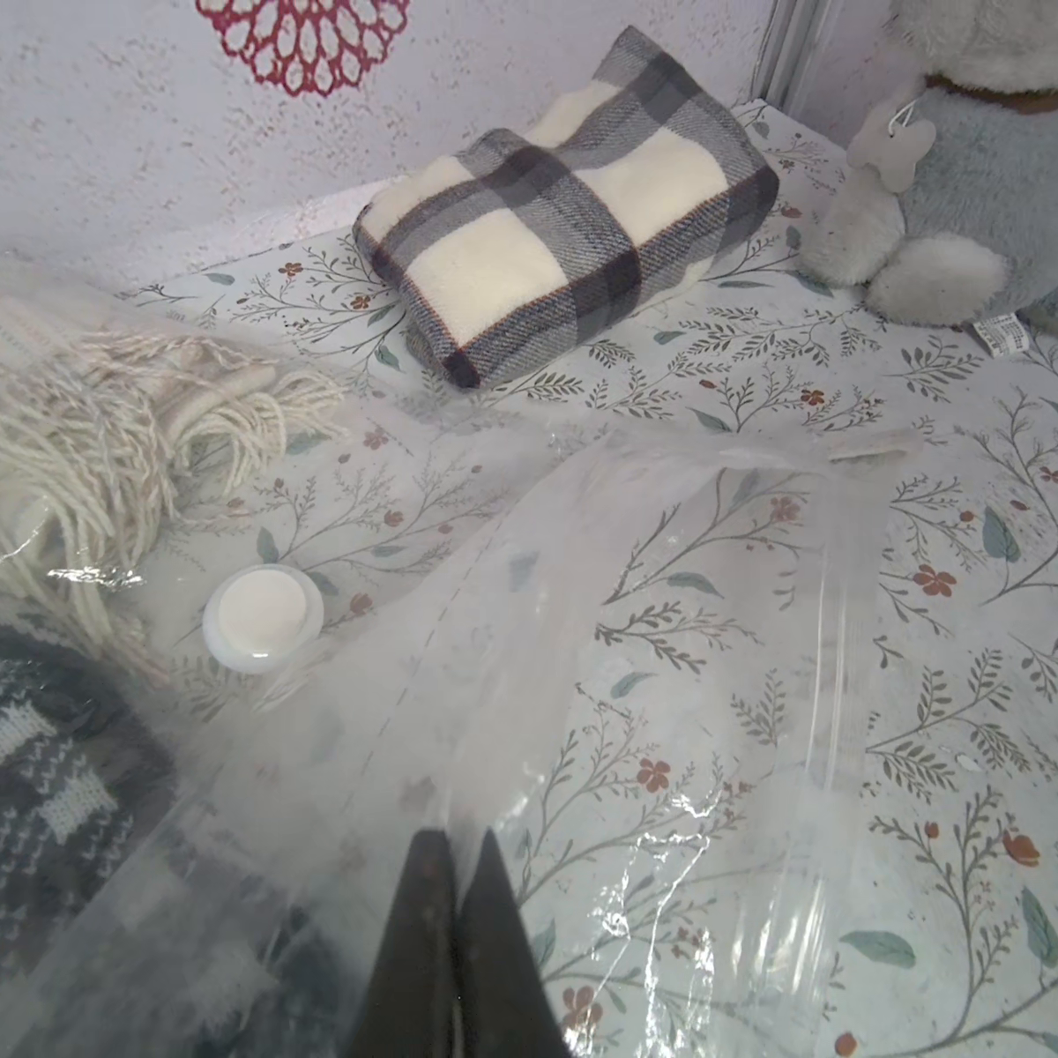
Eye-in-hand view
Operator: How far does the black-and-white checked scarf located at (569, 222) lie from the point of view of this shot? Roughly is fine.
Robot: From the lens, the black-and-white checked scarf located at (569, 222) is about 38 centimetres away.
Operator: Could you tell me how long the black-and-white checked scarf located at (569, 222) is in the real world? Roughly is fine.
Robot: Measured end to end, the black-and-white checked scarf located at (569, 222) is approximately 26 centimetres.
